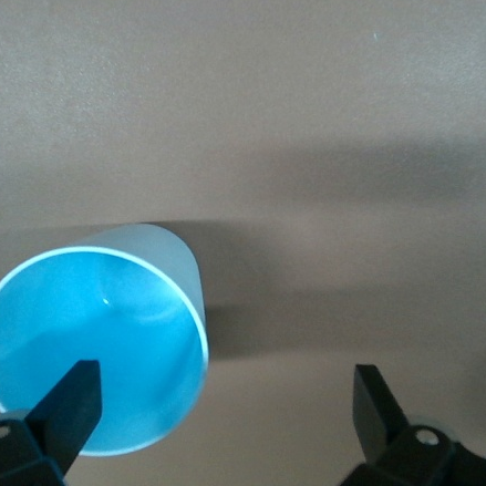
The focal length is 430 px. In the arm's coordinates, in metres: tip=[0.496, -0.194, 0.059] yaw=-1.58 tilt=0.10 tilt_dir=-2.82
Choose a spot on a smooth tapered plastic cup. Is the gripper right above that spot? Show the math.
Smooth tapered plastic cup: pixel (112, 298)
Where the gripper would land: (231, 319)
Gap right in the image ≈ -0.060 m
Gap up in the image ≈ 0.015 m
Image right, in the arm's axes = (cos(yaw), sin(yaw)) = (cos(-1.58), sin(-1.58)) = (-0.009, -1.000)
Image up, in the arm's axes = (-sin(yaw), cos(yaw)) = (1.000, -0.009)
Move = gap right · image right + gap up · image up = -0.060 · (-0.009, -1.000) + 0.015 · (1.000, -0.009) = (0.016, 0.060) m
Target = tip + move = (0.496, -0.194) + (0.016, 0.060) = (0.512, -0.134) m
Length of the move = √(0.016² + 0.060²) = 0.062 m
Lined up (within 0.02 m)? 0.062 ≥ 0.02, so no
